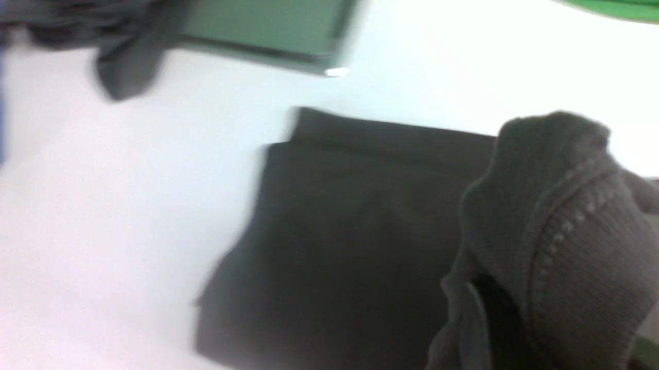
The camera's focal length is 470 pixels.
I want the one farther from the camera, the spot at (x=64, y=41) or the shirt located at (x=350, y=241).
The spot at (x=64, y=41).
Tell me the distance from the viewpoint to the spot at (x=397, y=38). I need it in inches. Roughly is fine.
Around 18 in.
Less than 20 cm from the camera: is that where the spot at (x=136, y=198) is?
No.
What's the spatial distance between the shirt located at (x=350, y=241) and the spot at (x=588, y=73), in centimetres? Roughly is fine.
Around 24 cm.
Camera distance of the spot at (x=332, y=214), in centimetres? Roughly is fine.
Around 41 cm.
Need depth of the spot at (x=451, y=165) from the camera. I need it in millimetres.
Around 393 mm.
